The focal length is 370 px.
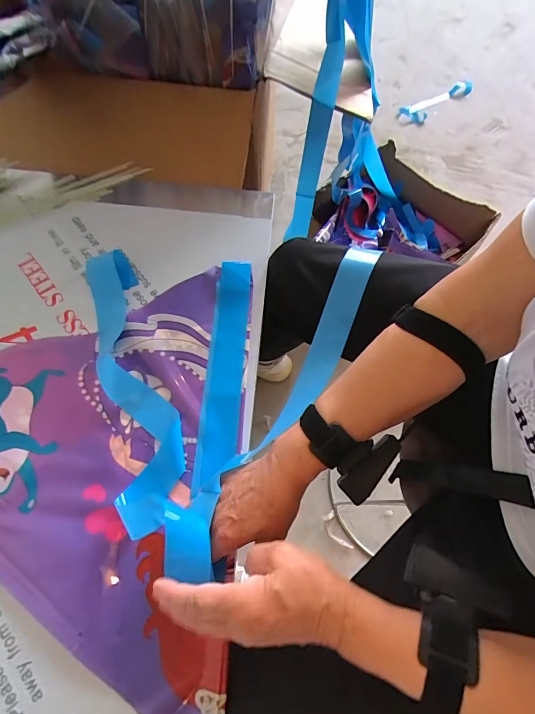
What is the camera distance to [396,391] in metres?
0.30

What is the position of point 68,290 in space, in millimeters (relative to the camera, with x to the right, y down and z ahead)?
(-262, -87, 484)

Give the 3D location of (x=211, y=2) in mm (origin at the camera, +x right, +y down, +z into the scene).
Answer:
(-66, -417, 432)

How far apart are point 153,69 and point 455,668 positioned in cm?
82.1

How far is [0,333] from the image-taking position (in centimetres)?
45.6

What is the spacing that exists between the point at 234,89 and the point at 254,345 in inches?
16.78

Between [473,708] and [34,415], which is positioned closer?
[473,708]

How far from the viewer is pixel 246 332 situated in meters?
0.46

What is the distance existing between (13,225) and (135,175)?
0.19m

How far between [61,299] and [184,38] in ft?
1.32

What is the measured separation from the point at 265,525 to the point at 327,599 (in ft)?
0.27

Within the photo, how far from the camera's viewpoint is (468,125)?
1.24 m

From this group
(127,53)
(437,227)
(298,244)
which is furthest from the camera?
(437,227)

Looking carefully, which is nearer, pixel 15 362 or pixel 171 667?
pixel 171 667

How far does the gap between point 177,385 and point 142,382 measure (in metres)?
0.04

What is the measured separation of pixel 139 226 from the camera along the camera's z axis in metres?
0.56

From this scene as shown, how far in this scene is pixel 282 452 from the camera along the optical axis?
0.34 m

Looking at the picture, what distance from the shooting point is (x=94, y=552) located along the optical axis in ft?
1.21

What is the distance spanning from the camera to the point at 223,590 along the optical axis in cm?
27.2

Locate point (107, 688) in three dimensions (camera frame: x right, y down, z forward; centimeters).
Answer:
(-14.5, 30.0, 33.3)

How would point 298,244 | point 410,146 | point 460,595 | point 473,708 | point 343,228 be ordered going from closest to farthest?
point 473,708 → point 460,595 → point 298,244 → point 343,228 → point 410,146

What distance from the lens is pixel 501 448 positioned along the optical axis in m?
0.32

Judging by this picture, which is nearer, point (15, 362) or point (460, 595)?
point (460, 595)
